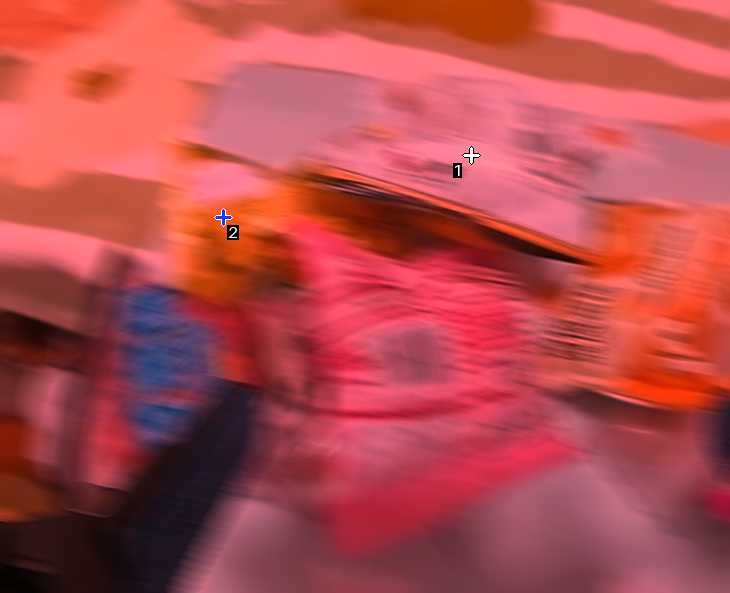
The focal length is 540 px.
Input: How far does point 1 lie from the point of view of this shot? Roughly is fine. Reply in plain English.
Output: In camera coordinates, point 1 has a depth of 216 millimetres.
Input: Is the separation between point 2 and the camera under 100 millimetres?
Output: No.
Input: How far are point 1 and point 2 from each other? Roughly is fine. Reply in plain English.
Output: The vector from point 1 to point 2 has a length of 110 millimetres.
